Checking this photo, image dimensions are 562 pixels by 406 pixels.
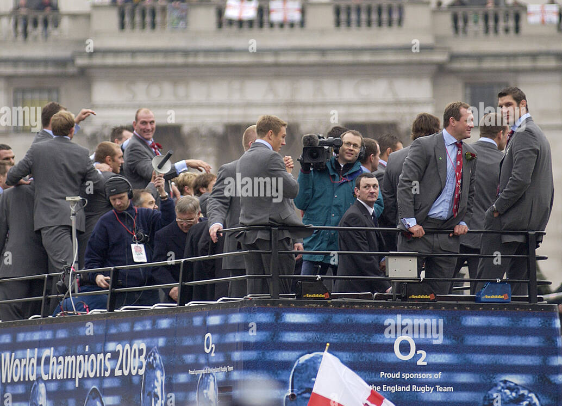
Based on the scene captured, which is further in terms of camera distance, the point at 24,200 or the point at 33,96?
the point at 33,96

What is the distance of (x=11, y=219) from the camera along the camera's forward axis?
45.8 feet

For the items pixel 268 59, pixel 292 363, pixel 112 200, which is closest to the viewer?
pixel 292 363

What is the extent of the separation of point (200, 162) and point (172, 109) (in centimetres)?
3045

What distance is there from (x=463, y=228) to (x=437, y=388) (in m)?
1.41

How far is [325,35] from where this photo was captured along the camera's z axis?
4554 cm

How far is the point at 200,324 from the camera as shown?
36.9 feet

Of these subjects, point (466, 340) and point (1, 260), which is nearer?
point (466, 340)

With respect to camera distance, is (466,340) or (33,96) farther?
(33,96)

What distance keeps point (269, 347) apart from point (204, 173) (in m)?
4.37

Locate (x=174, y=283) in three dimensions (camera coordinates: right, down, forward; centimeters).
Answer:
(-87, 66, 1184)

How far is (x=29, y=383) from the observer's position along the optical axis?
12.8 metres

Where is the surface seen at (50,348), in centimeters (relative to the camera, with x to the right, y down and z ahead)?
(-202, 127, 1274)

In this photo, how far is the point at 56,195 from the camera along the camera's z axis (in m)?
13.8

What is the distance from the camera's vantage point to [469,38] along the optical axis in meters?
46.5

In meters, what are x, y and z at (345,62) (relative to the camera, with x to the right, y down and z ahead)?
(2.02, -4.35, 45.27)

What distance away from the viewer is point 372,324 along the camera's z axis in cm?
1110

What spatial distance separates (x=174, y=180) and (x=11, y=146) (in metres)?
30.9

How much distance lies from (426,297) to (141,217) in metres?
3.42

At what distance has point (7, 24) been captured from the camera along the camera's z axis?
47.0 metres

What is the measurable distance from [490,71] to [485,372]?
119 ft

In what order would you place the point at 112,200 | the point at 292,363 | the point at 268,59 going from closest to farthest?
1. the point at 292,363
2. the point at 112,200
3. the point at 268,59

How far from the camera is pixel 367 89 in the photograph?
45.3 metres
